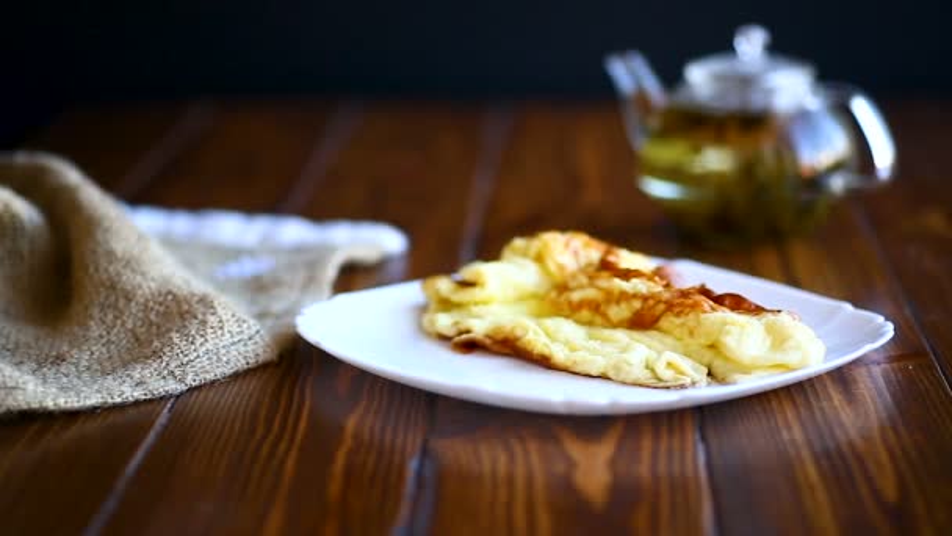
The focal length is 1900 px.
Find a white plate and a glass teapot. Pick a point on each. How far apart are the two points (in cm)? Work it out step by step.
White plate: pixel (556, 392), depth ≈ 86.0 cm
Glass teapot: pixel (749, 141), depth ≈ 109.7 cm
Offset across the image ≈ 17.7 cm
Depth offset = 109.7 - 86.0 = 23.7 cm
Total distance = sqrt(offset across the image^2 + depth offset^2) = sqrt(17.7^2 + 23.7^2) = 29.6 cm
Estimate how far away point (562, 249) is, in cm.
96.5
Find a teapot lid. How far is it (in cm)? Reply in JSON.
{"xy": [749, 76], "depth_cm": 111.1}
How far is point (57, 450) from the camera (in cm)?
86.7
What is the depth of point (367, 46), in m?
1.647
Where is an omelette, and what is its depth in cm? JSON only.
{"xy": [609, 317], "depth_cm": 91.0}
